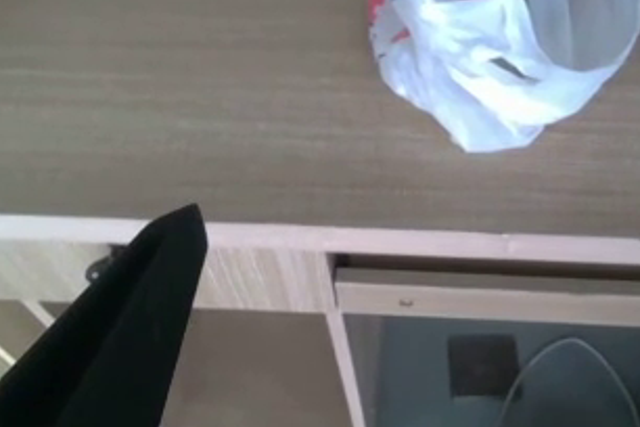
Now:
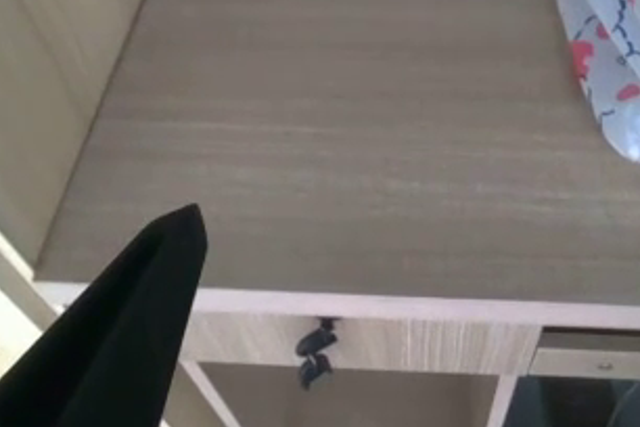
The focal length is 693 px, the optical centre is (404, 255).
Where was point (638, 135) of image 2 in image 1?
[402, 73]
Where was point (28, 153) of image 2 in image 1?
out of view
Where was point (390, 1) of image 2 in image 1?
out of view
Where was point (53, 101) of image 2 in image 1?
out of view
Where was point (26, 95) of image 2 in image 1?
out of view
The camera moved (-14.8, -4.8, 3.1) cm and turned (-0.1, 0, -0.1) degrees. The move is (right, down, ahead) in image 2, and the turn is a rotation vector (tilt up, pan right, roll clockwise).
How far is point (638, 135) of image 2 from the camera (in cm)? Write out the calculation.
Same point in image 1: (402, 73)
Lens distortion: small
Without the rotation = (402, 73) rotated by (0.1, 0, 0.1) degrees = (402, 72)
Shift in x = 402 - 638 = -236 px
Pixels from centre = 402 - 404 = -2 px
Depth = (focal length * move right - pixels from centre * move ahead) / shift = (693 * (-14.8) - (-2) * 3.1) / (-236) = (-10256.4 - (-6.2)) / (-236) = -10250.2 / (-236) = 43.4 cm
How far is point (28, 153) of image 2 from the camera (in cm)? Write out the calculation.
Same point in image 1: out of view, so can't triangulate
Estimated depth: about 40.1 cm
